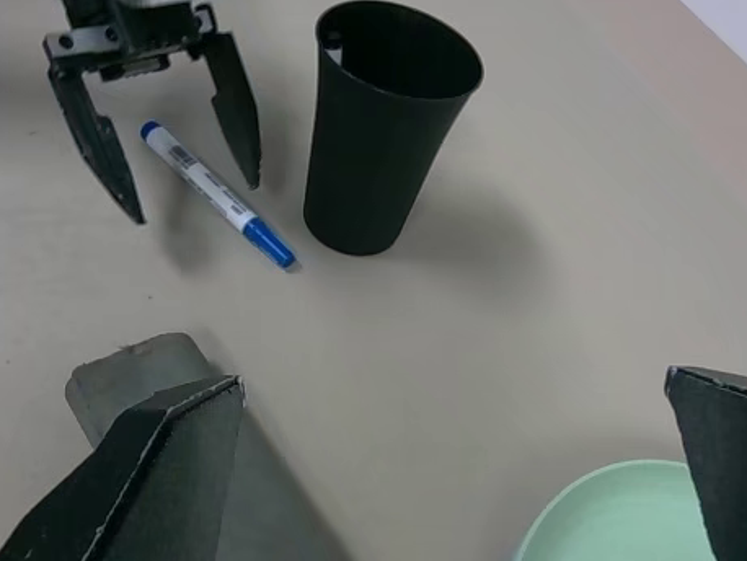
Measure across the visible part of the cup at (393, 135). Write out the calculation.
Real span ~ 12.7 cm
Endpoints: (386, 251), (402, 5)
Apparent span = sqrt((402 - 386)**2 + (251 - 5)**2) = 247 px
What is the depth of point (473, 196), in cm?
41.9
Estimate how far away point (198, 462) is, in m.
0.085
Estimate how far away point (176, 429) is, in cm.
7.8
